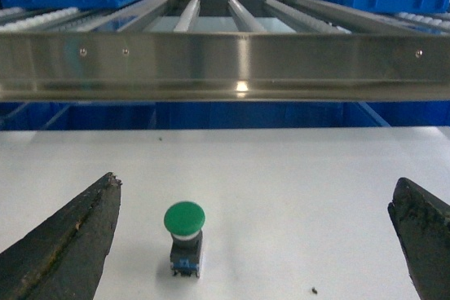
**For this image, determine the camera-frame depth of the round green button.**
approx. 294 millimeters

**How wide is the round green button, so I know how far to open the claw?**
approx. 37 millimeters

